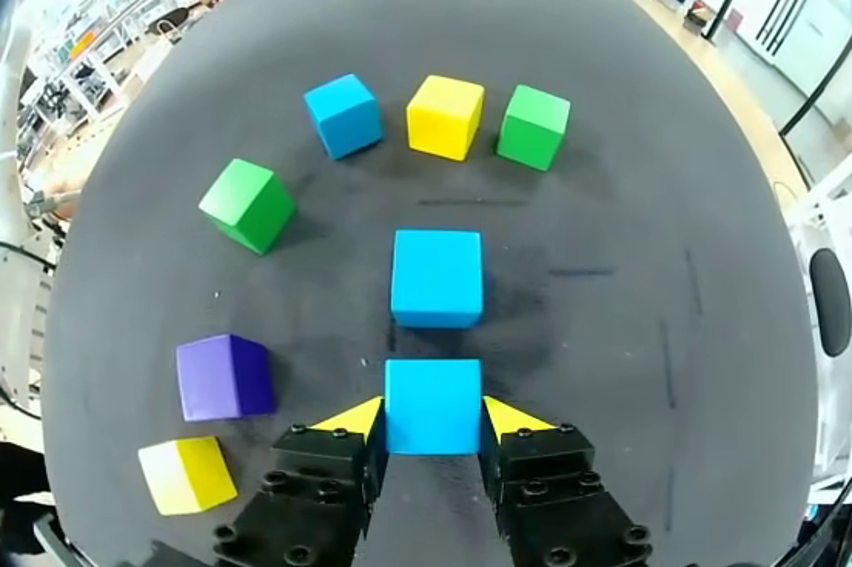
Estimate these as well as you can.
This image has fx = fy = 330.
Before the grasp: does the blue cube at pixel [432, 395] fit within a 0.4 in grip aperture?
no
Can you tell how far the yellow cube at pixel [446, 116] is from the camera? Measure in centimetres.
roughly 13.5 cm
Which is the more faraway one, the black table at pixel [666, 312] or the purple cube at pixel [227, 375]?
the black table
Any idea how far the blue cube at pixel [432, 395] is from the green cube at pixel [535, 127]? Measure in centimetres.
roughly 12.5 cm
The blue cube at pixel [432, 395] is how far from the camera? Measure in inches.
roughly 3.7 in
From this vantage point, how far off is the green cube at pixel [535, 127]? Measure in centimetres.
roughly 13.7 cm
